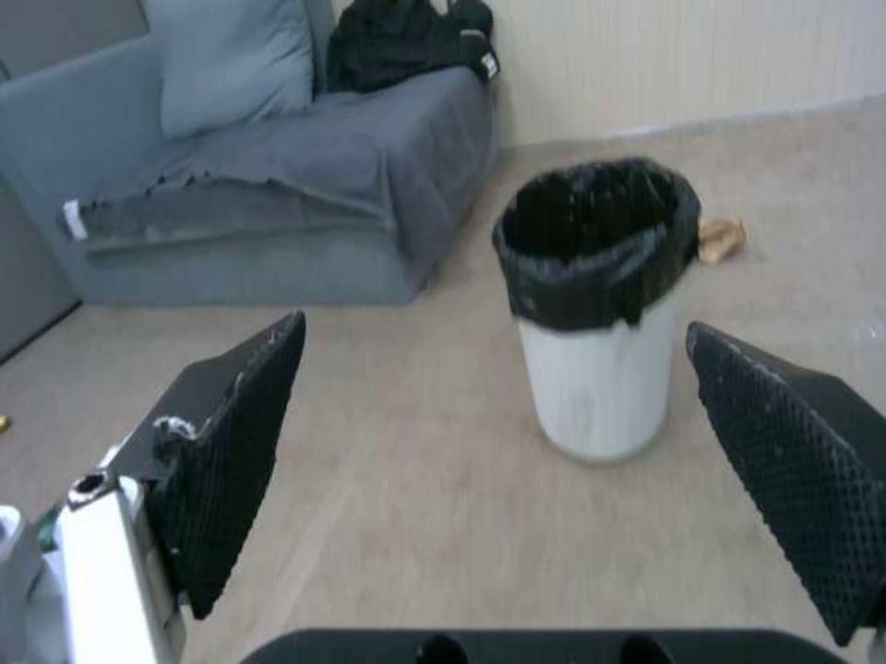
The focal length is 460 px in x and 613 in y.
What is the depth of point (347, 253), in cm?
106.8
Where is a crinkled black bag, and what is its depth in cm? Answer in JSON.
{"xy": [595, 238], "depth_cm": 69.9}
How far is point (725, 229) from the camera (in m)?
0.879
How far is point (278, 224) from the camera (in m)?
1.065
